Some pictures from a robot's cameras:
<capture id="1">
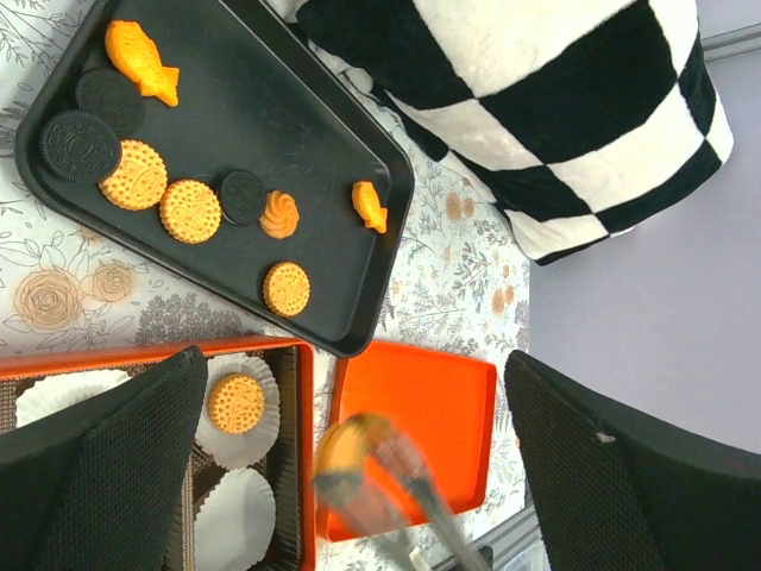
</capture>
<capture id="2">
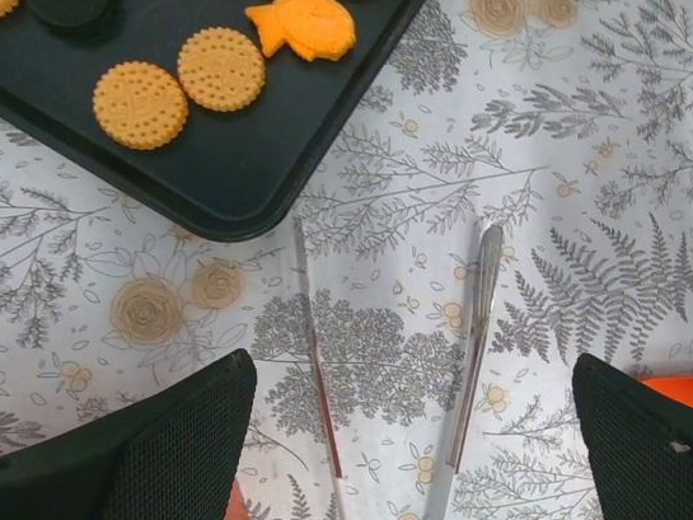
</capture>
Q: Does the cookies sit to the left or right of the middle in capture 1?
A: left
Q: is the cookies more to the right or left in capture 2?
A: left
